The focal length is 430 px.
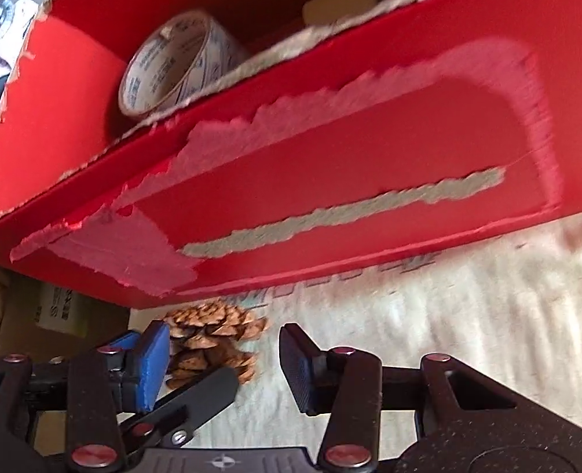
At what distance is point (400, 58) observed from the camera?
0.08m

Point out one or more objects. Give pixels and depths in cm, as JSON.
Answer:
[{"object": "cone", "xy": [210, 341], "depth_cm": 17.4}, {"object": "box", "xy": [485, 39], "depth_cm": 7.3}]

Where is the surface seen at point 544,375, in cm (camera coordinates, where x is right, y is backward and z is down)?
(10.0, -14.1, 5.3)

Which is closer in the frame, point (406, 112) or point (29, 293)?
point (406, 112)

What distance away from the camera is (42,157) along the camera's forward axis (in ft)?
0.73

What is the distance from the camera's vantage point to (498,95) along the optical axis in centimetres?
8.8

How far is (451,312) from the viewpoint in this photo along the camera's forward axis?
169 millimetres

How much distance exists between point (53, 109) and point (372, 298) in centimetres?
22.0

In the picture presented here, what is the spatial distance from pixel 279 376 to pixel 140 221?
106 mm

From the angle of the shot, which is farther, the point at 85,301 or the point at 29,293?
the point at 85,301

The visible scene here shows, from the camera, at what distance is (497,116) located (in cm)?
9.5

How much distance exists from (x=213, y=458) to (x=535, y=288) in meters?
0.15

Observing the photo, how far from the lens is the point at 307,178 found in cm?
12.0

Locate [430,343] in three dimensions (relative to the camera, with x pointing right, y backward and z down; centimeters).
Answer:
(5.9, -17.0, 4.4)

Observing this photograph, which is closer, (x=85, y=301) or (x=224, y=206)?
(x=224, y=206)

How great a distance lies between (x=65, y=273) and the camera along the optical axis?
0.640 ft

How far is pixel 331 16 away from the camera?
212 mm

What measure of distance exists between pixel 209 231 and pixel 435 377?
94 millimetres
